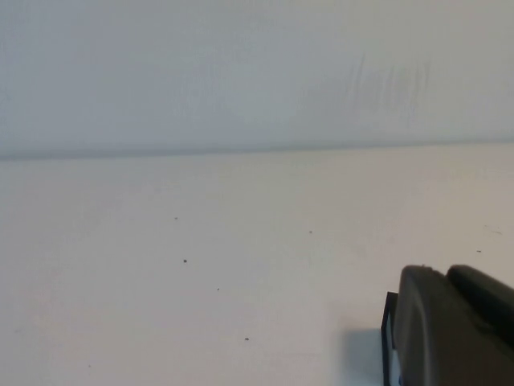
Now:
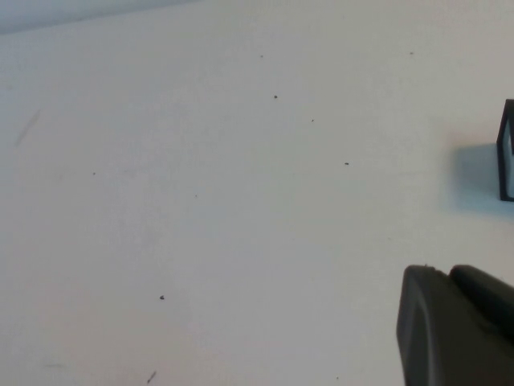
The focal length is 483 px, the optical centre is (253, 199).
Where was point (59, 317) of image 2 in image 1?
out of view
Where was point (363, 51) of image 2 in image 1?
[268, 227]
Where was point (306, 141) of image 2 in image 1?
[210, 312]
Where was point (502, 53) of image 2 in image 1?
[384, 243]
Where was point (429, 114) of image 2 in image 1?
[323, 294]
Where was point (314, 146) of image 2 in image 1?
[217, 318]
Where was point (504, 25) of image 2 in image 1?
[387, 218]
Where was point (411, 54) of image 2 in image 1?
[309, 235]
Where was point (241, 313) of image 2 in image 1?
out of view
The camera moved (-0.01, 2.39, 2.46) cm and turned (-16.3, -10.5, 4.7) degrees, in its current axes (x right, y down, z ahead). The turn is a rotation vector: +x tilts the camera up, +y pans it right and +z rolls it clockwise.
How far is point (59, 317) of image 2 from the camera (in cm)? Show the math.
Match in image 1: out of view, so can't triangulate
Estimated depth: about 32.3 cm
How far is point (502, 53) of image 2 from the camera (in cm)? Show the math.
Match in image 1: (384, 243)
Lens distortion: small
Corrected for the turn = (384, 243) rotated by (16.3, 10.5, -4.7) degrees = (487, 86)
Shift in y = 86 - 53 = 33 px
Pixels from centre = 86 - 199 = -113 px
Depth = (focal length * move down - pixels from centre * move ahead) / shift = (483 * 2.39 - (-113) * 2.46) / 33 = (1154.37 - (-277.98)) / 33 = 1432.35 / 33 = 43.4 cm
